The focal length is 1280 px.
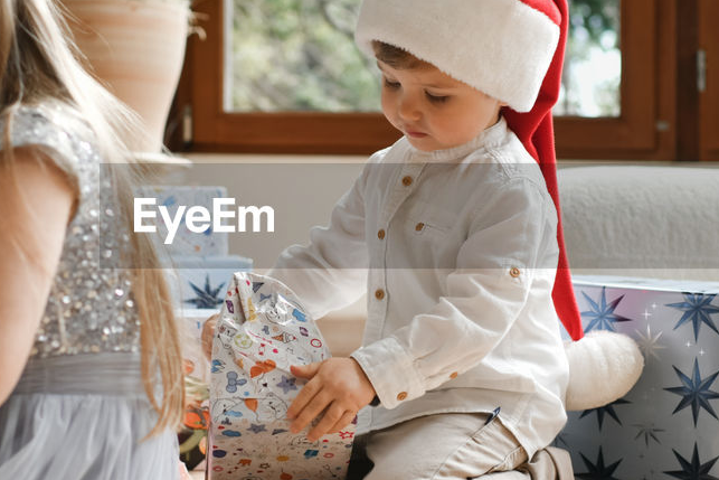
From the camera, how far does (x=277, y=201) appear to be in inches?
98.6

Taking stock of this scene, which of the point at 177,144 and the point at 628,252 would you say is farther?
the point at 177,144

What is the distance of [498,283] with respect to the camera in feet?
4.45

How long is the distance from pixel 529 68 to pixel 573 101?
49.9 inches

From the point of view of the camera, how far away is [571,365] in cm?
151

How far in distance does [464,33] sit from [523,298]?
29 centimetres

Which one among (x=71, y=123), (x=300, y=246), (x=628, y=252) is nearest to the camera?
(x=71, y=123)

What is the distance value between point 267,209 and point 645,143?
0.74 metres

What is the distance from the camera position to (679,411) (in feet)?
4.99

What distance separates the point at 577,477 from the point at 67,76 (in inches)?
33.5

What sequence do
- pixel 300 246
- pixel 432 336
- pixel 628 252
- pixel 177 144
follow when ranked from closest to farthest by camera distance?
pixel 432 336
pixel 300 246
pixel 628 252
pixel 177 144

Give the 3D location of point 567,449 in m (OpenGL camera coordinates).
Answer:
(0.26, -0.26, -1.62)

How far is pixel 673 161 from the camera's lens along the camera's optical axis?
251 centimetres

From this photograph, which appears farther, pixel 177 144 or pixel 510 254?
pixel 177 144

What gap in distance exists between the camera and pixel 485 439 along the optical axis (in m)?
1.39

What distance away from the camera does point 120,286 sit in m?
1.11

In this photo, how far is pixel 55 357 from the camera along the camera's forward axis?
3.54 feet

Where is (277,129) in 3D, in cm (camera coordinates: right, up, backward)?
(-17, 24, -273)

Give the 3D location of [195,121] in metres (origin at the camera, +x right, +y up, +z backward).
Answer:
(-0.36, 0.26, -2.80)

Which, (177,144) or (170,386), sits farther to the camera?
(177,144)

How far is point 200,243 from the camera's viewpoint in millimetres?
1829

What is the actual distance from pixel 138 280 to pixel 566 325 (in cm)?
58

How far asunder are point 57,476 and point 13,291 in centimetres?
17
